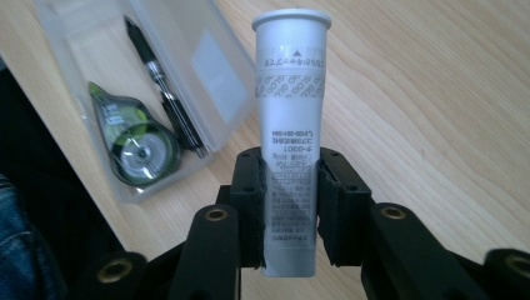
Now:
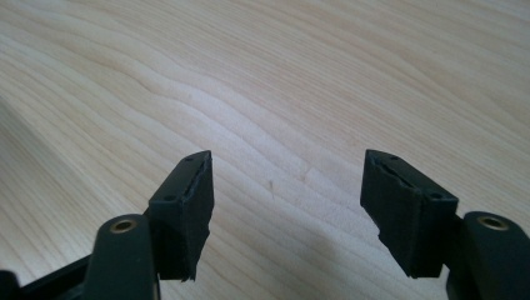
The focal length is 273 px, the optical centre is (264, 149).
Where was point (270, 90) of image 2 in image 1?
[431, 83]
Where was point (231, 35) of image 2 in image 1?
[407, 26]
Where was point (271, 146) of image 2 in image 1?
[427, 126]
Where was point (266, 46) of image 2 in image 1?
[434, 43]
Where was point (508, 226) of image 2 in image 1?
on the gripper
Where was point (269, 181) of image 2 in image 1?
[422, 149]
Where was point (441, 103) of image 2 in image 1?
out of view
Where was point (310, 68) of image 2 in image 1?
[465, 70]
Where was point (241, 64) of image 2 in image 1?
[413, 55]
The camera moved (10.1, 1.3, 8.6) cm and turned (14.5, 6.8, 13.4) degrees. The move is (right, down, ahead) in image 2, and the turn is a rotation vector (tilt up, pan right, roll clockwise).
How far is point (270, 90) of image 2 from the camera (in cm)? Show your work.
Match in image 1: (431, 83)
Lens distortion: small
Without the rotation = (431, 83) rotated by (-14.5, -6.8, -13.4) degrees = (374, 125)
Disparity in x = 374 − 270 = 104 px
Pixels from centre = 374 − 264 = 110 px
Depth = (focal length × move right − pixels from centre × move ahead) ÷ disparity = (273 × 10.1 − 110 × 8.6) ÷ 104 = (2757.3 − 946) ÷ 104 = 1811.3 ÷ 104 = 17.4 cm
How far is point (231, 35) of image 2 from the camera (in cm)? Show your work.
Match in image 1: (407, 26)
Lens distortion: small
Without the rotation = (407, 26) rotated by (-14.5, -6.8, -13.4) degrees = (338, 83)
Disparity in x = 338 − 231 = 107 px
Pixels from centre = 338 − 264 = 74 px
Depth = (focal length × move right − pixels from centre × move ahead) ÷ disparity = (273 × 10.1 − 74 × 8.6) ÷ 107 = (2757.3 − 636.4) ÷ 107 = 2120.9 ÷ 107 = 19.8 cm
